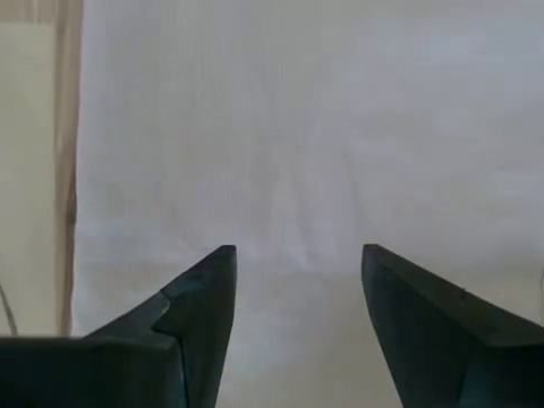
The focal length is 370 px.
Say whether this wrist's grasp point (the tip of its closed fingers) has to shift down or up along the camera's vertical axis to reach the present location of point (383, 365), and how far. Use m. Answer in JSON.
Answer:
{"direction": "down", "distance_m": 0.051}

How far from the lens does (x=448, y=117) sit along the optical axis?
0.162m

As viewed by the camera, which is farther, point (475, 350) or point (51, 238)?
point (51, 238)

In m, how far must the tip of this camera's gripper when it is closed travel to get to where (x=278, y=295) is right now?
0.049

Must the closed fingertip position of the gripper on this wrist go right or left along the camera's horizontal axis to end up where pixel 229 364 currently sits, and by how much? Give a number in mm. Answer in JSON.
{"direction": "left", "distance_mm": 27}

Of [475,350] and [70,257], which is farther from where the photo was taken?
[70,257]

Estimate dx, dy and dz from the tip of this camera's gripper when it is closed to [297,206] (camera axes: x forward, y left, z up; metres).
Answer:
(0.046, -0.001, 0.017)

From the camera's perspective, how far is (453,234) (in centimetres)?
16.1

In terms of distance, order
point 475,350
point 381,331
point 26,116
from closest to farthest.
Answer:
point 475,350
point 381,331
point 26,116

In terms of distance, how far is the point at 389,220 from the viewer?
15.9cm

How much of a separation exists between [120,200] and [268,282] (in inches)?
2.74

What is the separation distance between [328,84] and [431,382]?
0.400ft

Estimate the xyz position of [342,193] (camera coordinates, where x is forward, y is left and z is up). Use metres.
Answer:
(0.157, -0.030, 0.005)

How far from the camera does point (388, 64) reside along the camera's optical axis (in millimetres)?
159

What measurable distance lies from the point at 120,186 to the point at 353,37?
0.384ft

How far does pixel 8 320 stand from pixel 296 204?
12.5 centimetres

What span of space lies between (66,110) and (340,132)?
0.374 feet

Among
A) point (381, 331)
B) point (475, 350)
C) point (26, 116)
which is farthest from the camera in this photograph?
point (26, 116)

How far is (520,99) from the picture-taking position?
16.5cm

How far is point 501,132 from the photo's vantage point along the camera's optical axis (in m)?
0.164

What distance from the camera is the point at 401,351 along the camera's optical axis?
0.082 meters

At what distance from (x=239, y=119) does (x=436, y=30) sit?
0.096 metres

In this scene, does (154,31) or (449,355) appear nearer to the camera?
(449,355)

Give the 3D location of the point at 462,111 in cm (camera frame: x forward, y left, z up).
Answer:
(16.2, -8.5, 4.1)

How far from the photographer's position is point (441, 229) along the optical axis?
0.160m

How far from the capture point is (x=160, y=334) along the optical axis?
57 millimetres

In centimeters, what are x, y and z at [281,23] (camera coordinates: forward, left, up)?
(15.6, -0.4, 7.7)
